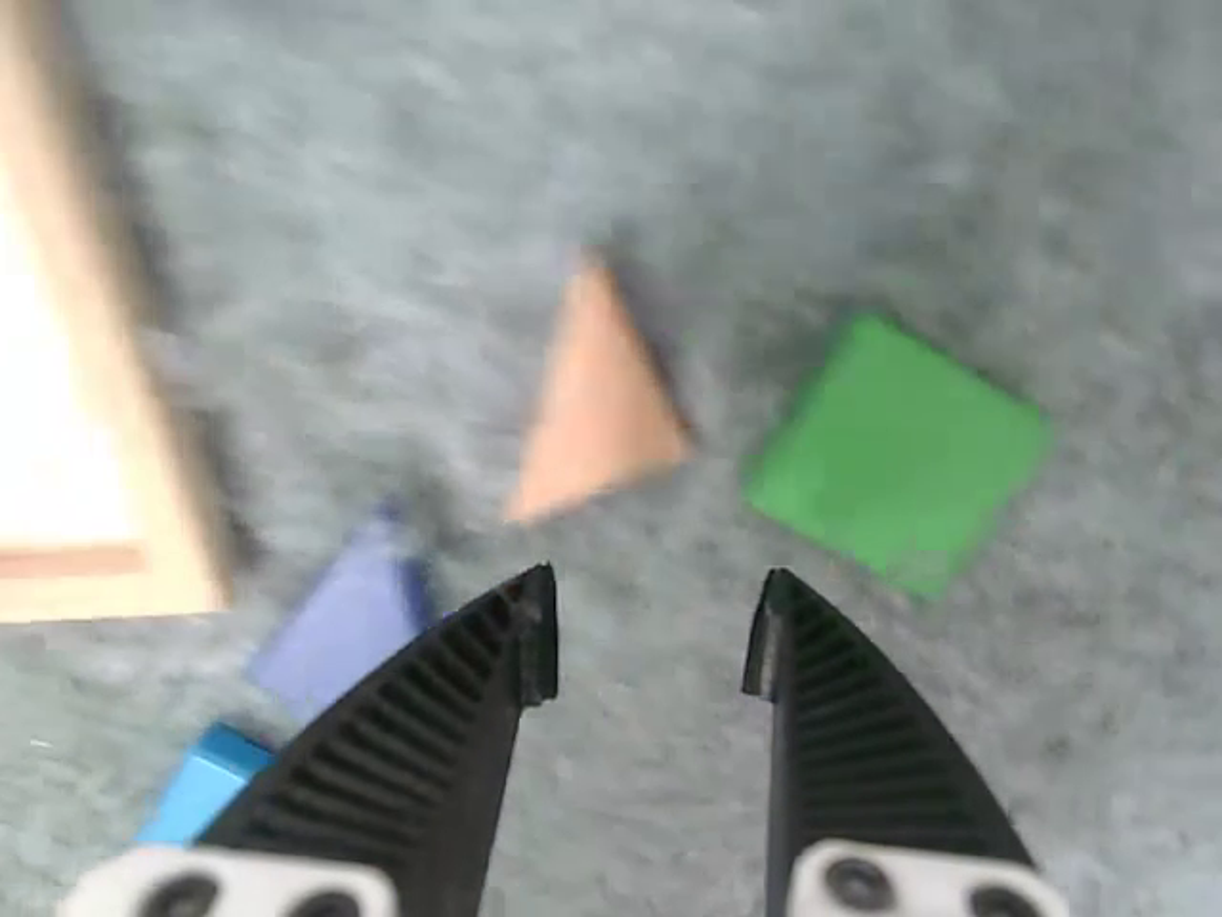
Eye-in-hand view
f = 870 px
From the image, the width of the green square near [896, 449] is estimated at 0.036 m.
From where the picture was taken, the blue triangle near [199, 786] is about 0.172 m away.
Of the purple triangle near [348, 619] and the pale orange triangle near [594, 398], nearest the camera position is the pale orange triangle.
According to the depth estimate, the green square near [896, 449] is 0.133 m from the camera.
